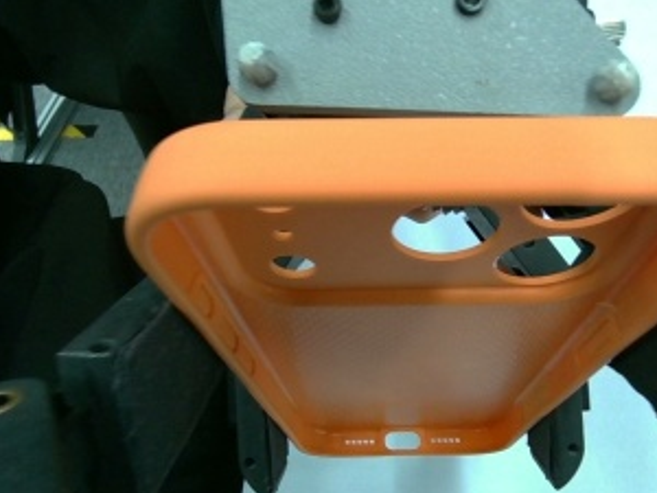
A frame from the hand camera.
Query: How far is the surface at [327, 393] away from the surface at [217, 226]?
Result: 6.6 centimetres
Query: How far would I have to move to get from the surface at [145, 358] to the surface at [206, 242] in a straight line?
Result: 2.0 centimetres
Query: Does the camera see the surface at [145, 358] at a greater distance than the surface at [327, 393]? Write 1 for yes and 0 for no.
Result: 0
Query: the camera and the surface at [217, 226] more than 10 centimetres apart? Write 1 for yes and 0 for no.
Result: 0
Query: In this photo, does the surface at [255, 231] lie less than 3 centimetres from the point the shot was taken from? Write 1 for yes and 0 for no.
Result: 0
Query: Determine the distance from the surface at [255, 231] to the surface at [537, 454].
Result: 10.4 centimetres
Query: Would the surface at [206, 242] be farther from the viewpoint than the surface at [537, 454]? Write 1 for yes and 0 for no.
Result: 0
